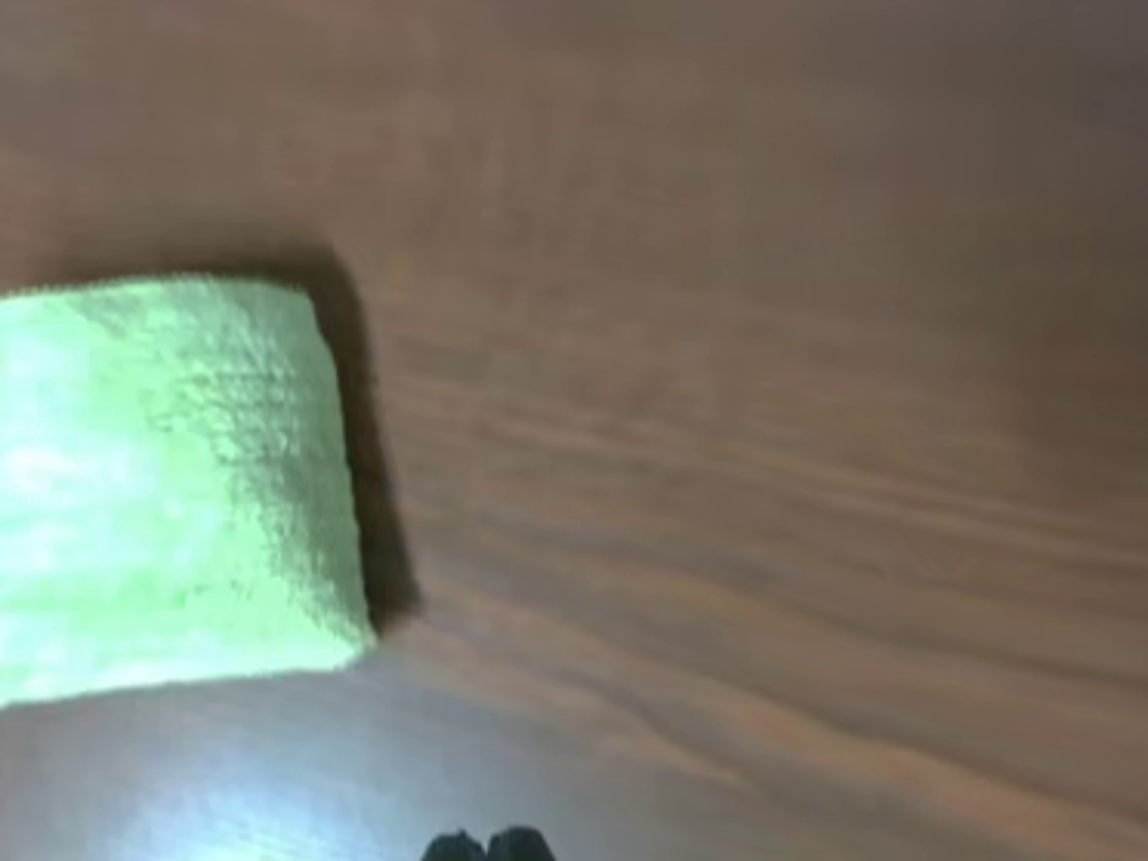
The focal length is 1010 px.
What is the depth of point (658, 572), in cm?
27.3
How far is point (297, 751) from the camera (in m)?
0.290
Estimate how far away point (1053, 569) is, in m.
0.253
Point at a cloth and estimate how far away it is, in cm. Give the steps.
Position in the image: (44, 476)
Edge pixels: (13, 294), (72, 694)
Size in the image = √((72 − 13)² + (694 − 294)²) = 404 px
Physical size ≈ 10.9 cm
Depth = focal length × physical size ÷ size in the image = 1010 × 10.9 ÷ 404 = 27.2 cm
